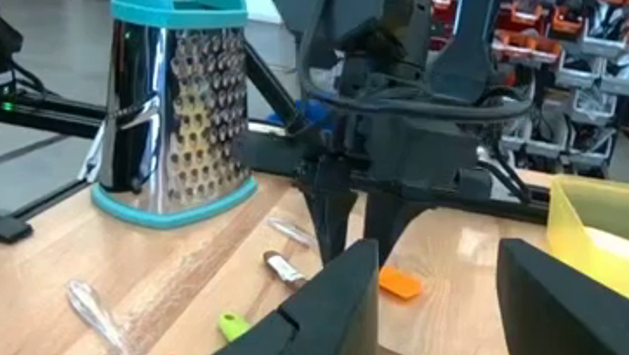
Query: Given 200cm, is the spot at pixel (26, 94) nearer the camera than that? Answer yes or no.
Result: yes
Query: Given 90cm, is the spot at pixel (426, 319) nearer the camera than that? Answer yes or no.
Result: yes
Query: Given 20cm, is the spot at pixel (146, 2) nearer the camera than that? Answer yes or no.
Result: no
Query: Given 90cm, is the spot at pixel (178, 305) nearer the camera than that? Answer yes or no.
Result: yes
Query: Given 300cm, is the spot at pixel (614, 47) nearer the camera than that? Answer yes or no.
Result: yes
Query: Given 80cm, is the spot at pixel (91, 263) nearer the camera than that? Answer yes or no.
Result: yes
